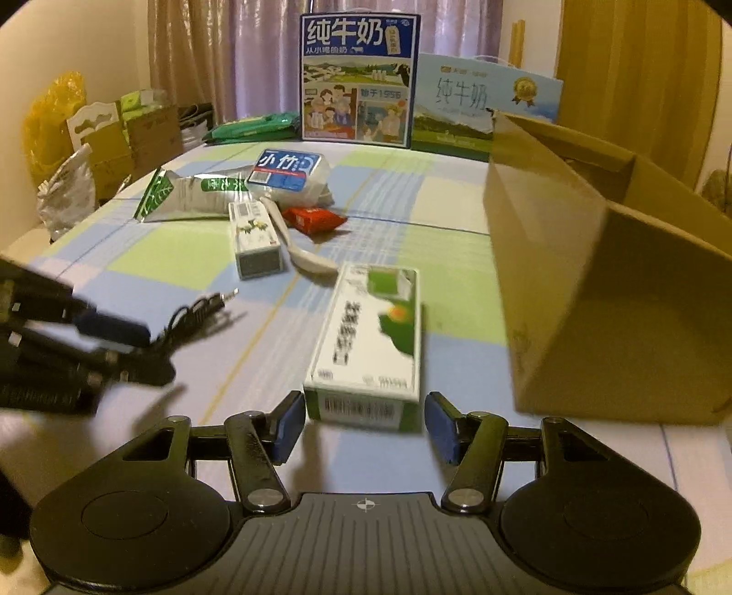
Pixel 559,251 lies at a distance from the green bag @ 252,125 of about 0.68 m.
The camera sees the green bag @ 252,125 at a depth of 0.61 m.
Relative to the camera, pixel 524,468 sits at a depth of 0.15 m.
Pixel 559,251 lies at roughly 0.15 m from the camera.
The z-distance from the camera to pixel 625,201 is 0.35 m.
